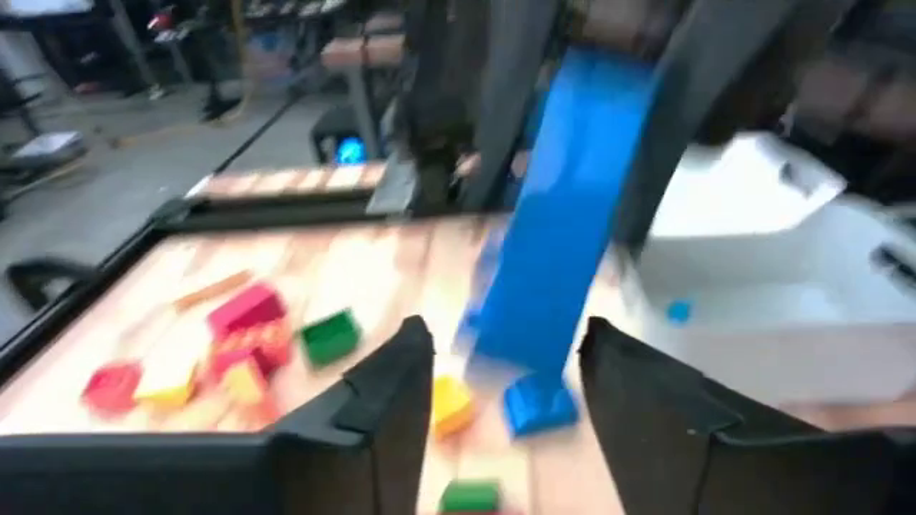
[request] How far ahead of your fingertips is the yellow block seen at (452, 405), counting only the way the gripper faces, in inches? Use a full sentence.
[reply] Depth-wise, along the approach, the yellow block seen at (452, 405) lies in front of the fingers by 6.5 in.
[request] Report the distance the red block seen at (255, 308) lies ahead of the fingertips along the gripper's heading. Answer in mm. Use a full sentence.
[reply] The red block seen at (255, 308) lies ahead of the gripper tips, along the gripper axis, by 279 mm.
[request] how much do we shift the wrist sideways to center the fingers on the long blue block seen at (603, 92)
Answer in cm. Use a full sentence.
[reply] The left/right displacement of the long blue block seen at (603, 92) relative to the tool tip is 1.8 cm to the right.
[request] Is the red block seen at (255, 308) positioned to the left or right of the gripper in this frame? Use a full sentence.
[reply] Relative to the end effector, the red block seen at (255, 308) falls on the left.
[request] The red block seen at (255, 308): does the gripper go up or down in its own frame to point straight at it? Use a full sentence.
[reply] For pointing at the red block seen at (255, 308), the required vertical shift in the tool frame is down.
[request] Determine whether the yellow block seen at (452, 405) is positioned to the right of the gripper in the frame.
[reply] No
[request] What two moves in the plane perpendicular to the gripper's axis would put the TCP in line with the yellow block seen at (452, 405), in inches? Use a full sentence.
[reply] The in-plane displacement from the gripper axis to the yellow block seen at (452, 405) amounts to 0.7 in to the left and 5.6 in down.
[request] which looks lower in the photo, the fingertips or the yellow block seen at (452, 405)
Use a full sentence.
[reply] In the photo, the yellow block seen at (452, 405) appears lower than the fingertips.
